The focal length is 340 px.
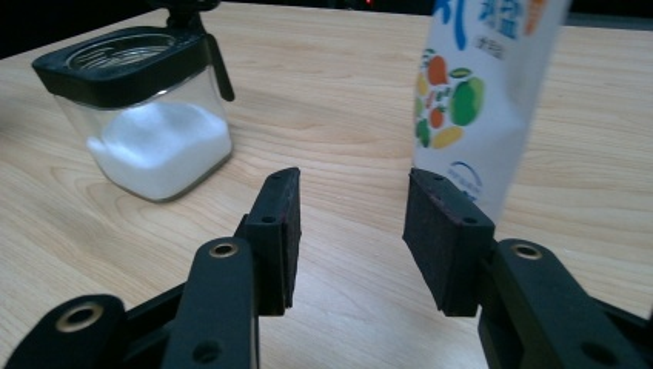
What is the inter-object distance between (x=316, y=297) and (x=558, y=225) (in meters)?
0.132

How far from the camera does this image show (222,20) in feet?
1.719

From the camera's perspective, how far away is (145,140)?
0.188 metres

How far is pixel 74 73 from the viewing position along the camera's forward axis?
0.522ft

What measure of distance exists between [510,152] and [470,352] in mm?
78

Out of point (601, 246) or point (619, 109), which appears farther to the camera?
point (619, 109)

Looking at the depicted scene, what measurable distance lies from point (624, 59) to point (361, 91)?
0.265 meters

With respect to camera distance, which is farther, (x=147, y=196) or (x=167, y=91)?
(x=147, y=196)

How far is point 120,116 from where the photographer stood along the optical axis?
0.574 feet

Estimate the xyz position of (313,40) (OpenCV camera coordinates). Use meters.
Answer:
(-0.016, -0.184, 0.427)

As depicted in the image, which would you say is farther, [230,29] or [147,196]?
[230,29]

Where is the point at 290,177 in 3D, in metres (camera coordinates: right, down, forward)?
(-0.010, -0.002, 0.097)

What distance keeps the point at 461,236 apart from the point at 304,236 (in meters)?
0.116

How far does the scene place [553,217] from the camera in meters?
0.179

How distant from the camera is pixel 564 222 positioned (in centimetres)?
17.6

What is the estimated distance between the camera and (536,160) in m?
0.217

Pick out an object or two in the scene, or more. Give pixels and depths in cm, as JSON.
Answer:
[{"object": "pouch", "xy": [482, 93], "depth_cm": 12.8}]

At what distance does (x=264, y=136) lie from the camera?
0.259 meters
